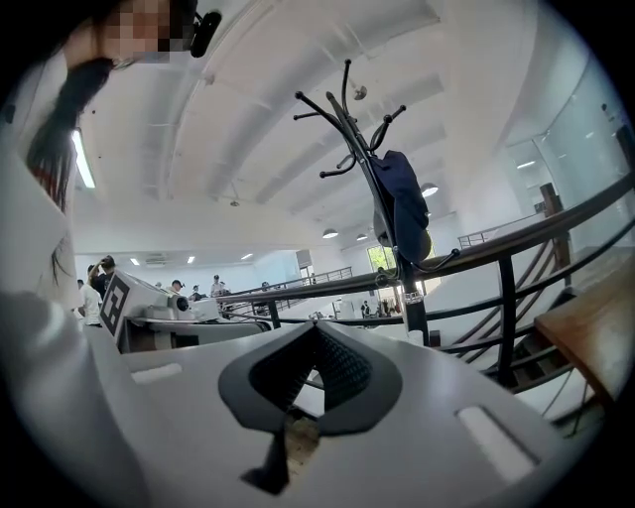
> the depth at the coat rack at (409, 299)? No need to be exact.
32 centimeters
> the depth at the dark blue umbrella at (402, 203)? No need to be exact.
27 centimeters
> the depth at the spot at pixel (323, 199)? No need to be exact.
492 centimeters
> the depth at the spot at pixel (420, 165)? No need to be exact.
343 centimeters
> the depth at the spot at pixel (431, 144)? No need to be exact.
276 centimeters
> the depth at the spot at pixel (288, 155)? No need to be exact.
294 centimeters
